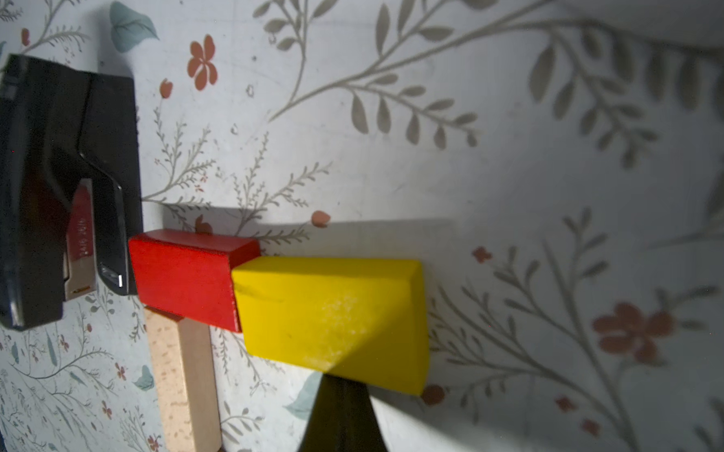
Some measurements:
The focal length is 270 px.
Quick sanity check: the surface at (353,151) more than 0.05 m out from the camera? (yes/no)

yes

camera to the red block near (182,274) distance pls
Round it.

approximately 0.10 m

Find the distance between the surface at (588,70) and the camera. Round it.

approximately 0.06 m

Which of the two, the surface at (64,220) or the surface at (410,174), is further from the camera?

the surface at (64,220)

i need the depth for the surface at (429,66)
Round it.

approximately 0.07 m

Quick one: depth of the surface at (347,320)? Round it.

approximately 0.07 m

What distance separates the surface at (344,147) from the camera? Round it.

approximately 0.08 m

